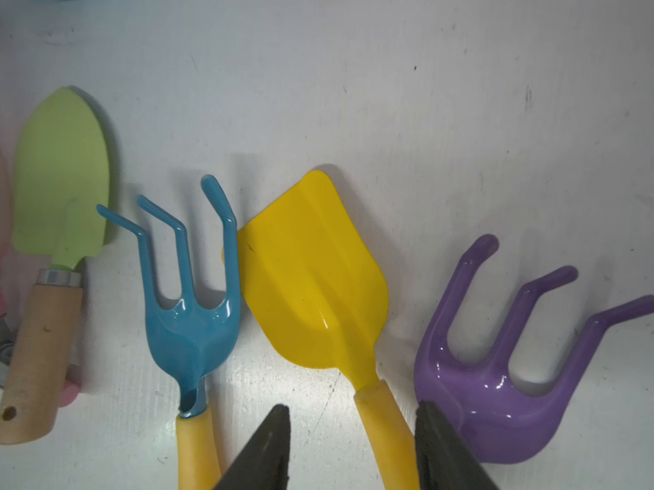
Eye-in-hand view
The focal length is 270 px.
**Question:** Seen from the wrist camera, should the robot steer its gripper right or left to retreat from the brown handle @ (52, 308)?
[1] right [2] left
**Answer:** 1

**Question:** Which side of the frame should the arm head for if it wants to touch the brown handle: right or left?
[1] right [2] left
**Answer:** 2

